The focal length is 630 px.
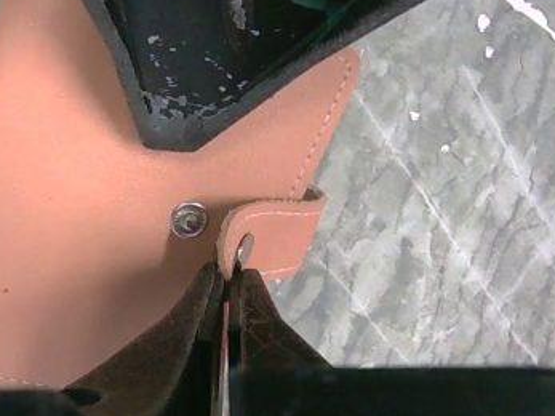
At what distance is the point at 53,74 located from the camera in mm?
130

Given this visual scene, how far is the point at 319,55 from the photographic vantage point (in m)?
0.104

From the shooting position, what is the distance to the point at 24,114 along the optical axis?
0.428 feet

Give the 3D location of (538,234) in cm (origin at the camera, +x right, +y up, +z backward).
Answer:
(8.4, -0.8, -20.5)

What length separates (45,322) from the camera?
0.460 ft

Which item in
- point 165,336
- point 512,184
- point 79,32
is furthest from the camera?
point 512,184

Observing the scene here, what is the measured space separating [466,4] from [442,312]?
0.095 m

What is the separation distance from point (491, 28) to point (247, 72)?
0.301 feet

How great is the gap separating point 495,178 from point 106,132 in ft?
0.385

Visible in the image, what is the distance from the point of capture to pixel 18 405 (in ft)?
0.110

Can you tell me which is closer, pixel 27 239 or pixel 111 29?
pixel 111 29

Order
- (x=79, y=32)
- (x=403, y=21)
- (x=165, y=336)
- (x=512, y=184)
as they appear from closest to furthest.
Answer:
(x=165, y=336)
(x=79, y=32)
(x=403, y=21)
(x=512, y=184)

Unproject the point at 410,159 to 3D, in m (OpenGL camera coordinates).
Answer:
(0.037, 0.014, -0.179)

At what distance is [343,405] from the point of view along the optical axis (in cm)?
3.7

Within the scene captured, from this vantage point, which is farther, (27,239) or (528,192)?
(528,192)

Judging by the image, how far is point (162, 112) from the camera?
0.398ft

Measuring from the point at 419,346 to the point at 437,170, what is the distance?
60mm

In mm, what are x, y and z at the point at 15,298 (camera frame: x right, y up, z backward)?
(-58, -20, -137)

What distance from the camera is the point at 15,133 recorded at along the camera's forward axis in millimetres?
131

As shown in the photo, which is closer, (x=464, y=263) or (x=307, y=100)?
(x=307, y=100)

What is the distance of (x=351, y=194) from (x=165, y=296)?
0.198ft

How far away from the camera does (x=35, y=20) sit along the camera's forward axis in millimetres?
126

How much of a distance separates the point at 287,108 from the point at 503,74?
7.2cm
